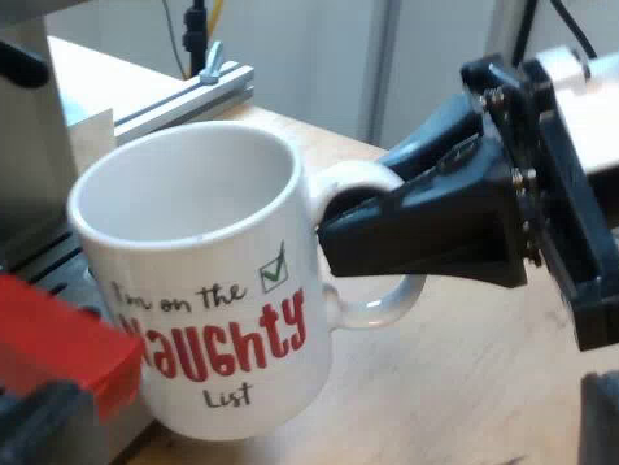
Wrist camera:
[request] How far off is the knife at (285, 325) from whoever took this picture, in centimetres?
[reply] no knife in view
[request] which of the spot at (4, 86) and the spot at (502, 95) does the camera see from farther away
[reply] the spot at (4, 86)
[request] Can you tell if the spot at (357, 137) is closer to the camera than the wooden table at (461, 421)?
[reply] no
